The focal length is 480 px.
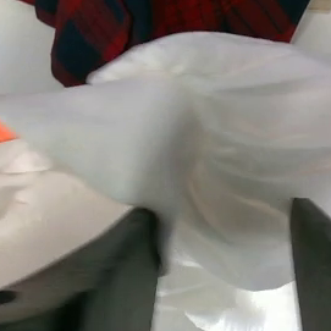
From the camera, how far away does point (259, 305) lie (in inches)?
15.11

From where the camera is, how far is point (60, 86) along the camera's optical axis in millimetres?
472

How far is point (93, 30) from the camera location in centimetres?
40.3

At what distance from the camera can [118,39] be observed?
39.3 cm

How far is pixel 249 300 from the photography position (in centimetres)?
38.7

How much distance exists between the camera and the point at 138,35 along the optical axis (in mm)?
364

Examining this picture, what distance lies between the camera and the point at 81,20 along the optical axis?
0.407 metres

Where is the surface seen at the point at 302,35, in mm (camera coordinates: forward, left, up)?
(412, -119, 113)

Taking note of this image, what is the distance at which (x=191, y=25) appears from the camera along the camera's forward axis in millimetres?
402

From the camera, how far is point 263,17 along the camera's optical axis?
38.7 cm
